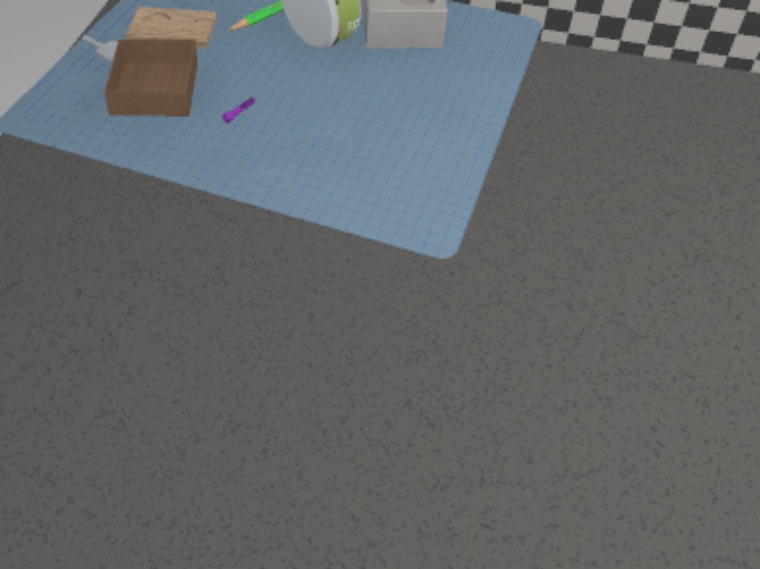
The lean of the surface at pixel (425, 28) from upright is 0°.
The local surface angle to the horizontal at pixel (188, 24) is 0°.
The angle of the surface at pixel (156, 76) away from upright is 90°.
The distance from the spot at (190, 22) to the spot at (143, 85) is 0.10 m.
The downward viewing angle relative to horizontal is 50°.
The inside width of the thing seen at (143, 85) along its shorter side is 0.07 m.
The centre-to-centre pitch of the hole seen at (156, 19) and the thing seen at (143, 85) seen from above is 0.10 m.
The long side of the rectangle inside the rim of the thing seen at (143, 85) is 0.08 m.
